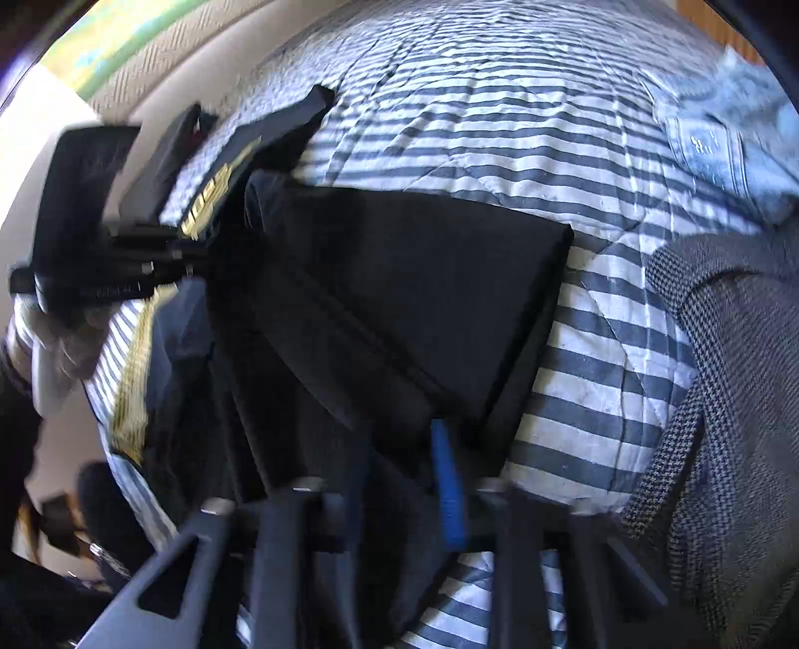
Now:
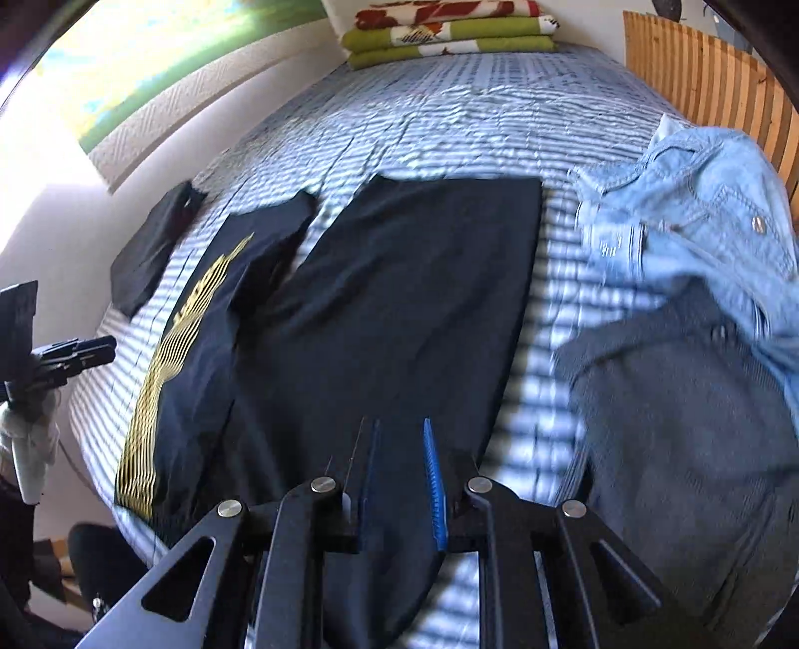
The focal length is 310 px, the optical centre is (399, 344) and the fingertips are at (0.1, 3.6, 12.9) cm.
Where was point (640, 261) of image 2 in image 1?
[743, 167]
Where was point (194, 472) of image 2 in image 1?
[173, 409]
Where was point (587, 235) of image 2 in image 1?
[673, 128]
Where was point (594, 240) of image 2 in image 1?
[683, 135]
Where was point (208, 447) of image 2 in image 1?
[191, 386]
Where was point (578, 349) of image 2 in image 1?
[685, 257]
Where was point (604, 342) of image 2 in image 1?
[716, 256]
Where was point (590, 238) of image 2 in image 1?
[678, 132]
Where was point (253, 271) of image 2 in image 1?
[258, 172]
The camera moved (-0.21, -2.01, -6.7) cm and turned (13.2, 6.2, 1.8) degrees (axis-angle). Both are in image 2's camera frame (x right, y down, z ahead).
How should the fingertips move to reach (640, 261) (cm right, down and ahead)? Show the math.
Match in image 1: (743, 167)
Lens distortion: too large to triangulate
Depth by eye ≈ 16.4 cm
Right of the camera ≈ 17.1 cm
Down from the camera ≈ -5.9 cm
Offset = (right, down, depth) - fingertips = (17.1, -5.9, 16.4) - (0.1, 3.6, 12.9) = (17.0, -9.5, 3.5) cm
If I closed now, would that point be between the fingertips? no
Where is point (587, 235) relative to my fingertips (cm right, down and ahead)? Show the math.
Match in image 1: (673, 128)
Lens distortion: too large to triangulate
Depth by eye ≈ 20.1 cm
Right of the camera ≈ 14.8 cm
Down from the camera ≈ -8.6 cm
Offset = (right, down, depth) - fingertips = (14.8, -8.6, 20.1) - (0.1, 3.6, 12.9) = (14.7, -12.2, 7.2) cm
If I closed now, would that point be between the fingertips? no
